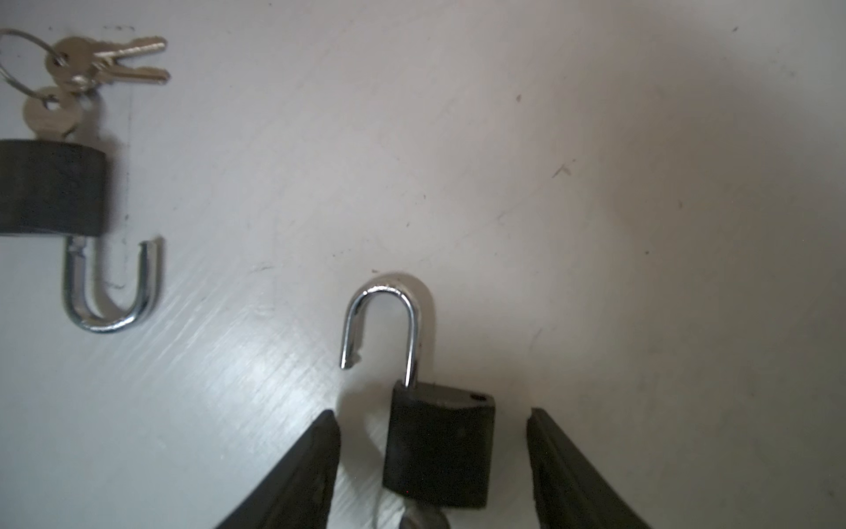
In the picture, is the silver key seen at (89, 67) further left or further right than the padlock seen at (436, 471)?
Left
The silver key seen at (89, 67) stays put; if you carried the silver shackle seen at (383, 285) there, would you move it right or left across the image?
Left
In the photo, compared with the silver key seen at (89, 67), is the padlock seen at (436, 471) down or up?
Down
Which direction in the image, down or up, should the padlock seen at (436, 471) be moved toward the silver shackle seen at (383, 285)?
Up
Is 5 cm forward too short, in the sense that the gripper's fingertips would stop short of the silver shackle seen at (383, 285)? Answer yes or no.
No
